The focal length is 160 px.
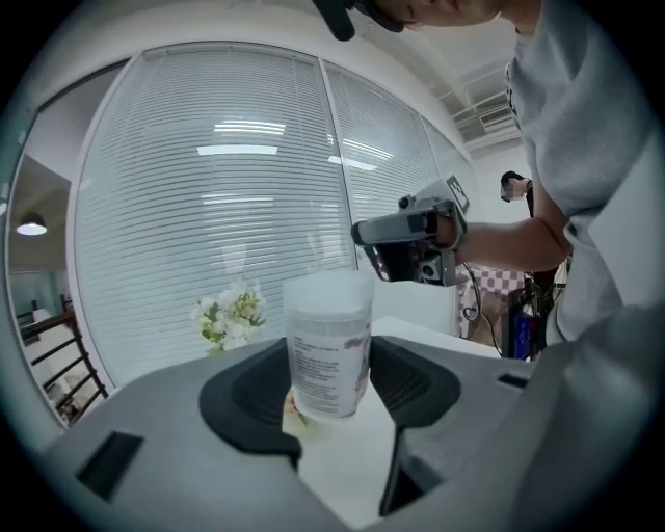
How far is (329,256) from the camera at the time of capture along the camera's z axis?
63.6cm

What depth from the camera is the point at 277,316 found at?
525 millimetres

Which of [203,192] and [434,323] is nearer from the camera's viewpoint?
[203,192]

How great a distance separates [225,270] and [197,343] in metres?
0.260

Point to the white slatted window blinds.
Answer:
[229, 207]

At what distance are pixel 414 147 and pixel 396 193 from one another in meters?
0.643

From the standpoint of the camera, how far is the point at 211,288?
418mm

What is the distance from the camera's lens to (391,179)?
843 mm

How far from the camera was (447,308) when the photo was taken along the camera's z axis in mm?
1278

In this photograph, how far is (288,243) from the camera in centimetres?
55.1

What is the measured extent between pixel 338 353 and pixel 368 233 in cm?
12.4

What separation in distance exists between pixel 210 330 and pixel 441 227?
36.6 cm

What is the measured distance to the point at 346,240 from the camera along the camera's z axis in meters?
0.676

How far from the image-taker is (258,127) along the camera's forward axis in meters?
0.474

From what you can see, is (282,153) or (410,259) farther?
(282,153)

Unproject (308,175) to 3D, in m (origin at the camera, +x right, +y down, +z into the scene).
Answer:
(-0.099, -0.368, 0.587)

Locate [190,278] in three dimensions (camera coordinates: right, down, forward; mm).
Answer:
(-435, 43, 385)

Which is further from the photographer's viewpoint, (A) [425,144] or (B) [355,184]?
(A) [425,144]
